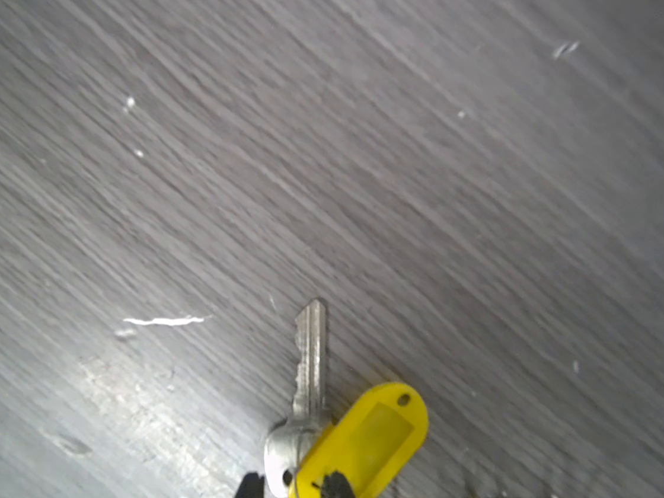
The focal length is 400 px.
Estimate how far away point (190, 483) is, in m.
0.119
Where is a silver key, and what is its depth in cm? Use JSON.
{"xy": [292, 437], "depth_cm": 11.4}
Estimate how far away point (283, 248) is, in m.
0.109
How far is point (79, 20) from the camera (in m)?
0.107
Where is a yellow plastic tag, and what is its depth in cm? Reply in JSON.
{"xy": [375, 440], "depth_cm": 10.9}
